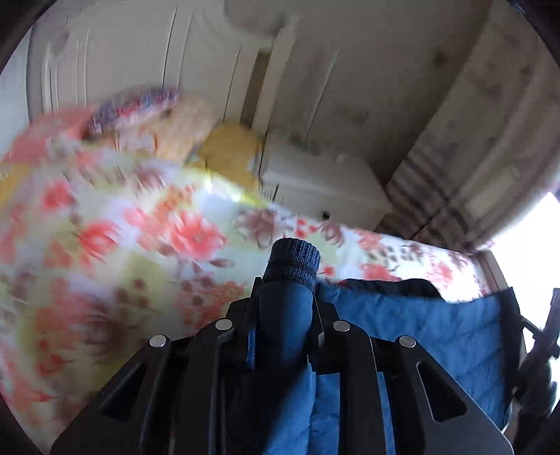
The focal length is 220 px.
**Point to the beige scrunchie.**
I can't find the beige scrunchie in this picture.

